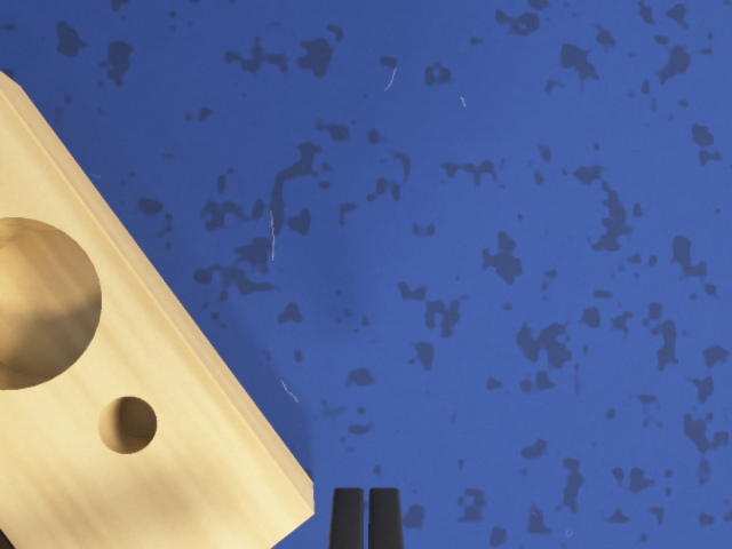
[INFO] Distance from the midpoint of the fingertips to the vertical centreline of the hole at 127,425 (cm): 4.4 centimeters
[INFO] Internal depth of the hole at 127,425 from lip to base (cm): 1.3 centimeters
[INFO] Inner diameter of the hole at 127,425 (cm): 1.1 centimeters
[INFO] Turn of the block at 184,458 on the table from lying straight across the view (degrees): 54 degrees
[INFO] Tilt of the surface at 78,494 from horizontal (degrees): 0 degrees
